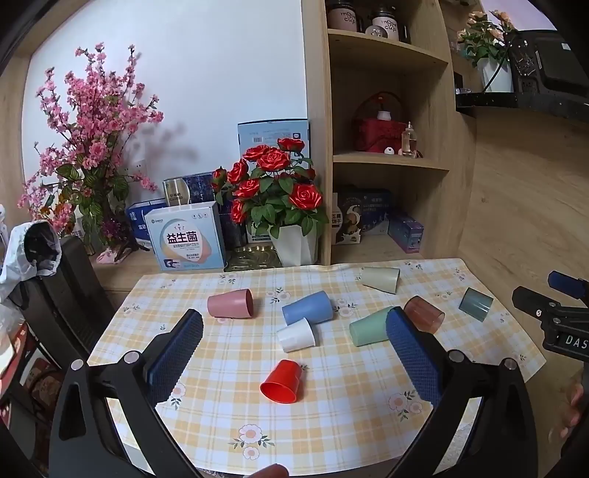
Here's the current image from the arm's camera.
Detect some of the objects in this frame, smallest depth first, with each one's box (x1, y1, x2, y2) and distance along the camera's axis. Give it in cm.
- red plastic cup: [260, 360, 302, 404], 35.2 cm
- light green cup: [349, 306, 394, 347], 42.0 cm
- white plastic cup: [276, 318, 316, 353], 42.1 cm
- red plastic cup: [404, 296, 445, 334], 42.5 cm
- blue plastic cup: [459, 288, 493, 322], 43.5 cm
- blue plastic cup: [282, 291, 334, 325], 48.3 cm
- red plastic cup: [207, 289, 253, 318], 50.1 cm
- beige plastic cup: [361, 267, 400, 294], 57.2 cm
- red rose plant: [212, 138, 328, 239], 59.0 cm
- white flower pot: [271, 225, 317, 267], 68.8 cm
- light blue box: [145, 202, 226, 272], 72.7 cm
- light blue box: [238, 119, 310, 158], 77.4 cm

